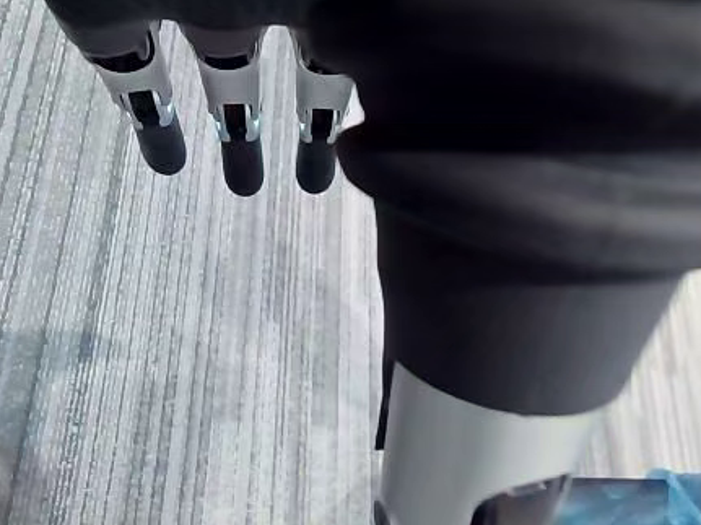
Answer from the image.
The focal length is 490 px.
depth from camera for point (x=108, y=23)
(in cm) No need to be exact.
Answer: 8 cm
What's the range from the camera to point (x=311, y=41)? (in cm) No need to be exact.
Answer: 7 cm
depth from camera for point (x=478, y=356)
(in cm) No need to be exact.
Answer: 7 cm
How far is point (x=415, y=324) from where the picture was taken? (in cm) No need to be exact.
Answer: 7 cm
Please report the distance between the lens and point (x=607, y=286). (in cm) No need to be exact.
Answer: 6 cm
